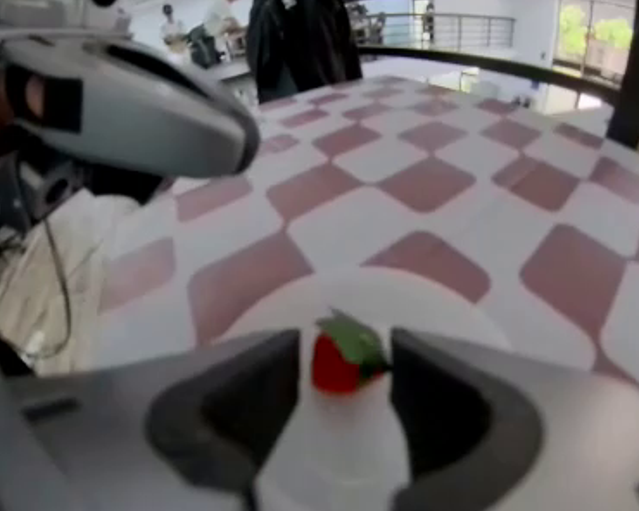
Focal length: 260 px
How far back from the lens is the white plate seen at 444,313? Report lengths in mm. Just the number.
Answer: 130
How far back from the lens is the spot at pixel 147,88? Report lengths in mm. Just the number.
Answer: 63
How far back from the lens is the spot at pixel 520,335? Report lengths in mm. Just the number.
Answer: 118
